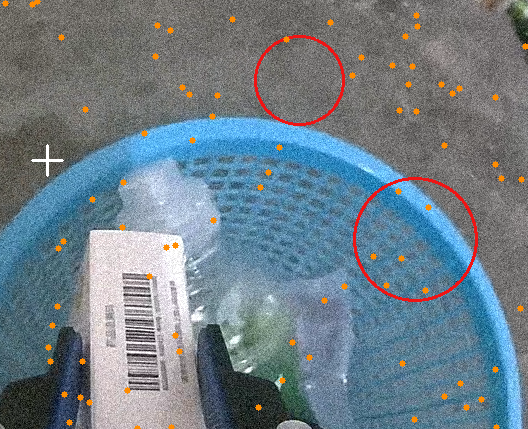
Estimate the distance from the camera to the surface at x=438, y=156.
It's about 23.2 inches away.
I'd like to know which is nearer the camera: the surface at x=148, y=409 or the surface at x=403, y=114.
Closer: the surface at x=148, y=409
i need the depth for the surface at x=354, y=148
Roughly 8.9 inches.
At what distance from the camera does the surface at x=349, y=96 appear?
Approximately 22.6 inches.
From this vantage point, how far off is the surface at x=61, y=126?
15.9 inches, roughly.
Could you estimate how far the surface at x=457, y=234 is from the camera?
Depth: 8.9 inches.
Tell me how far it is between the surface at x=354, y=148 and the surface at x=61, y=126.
Around 11.5 inches, point to point.
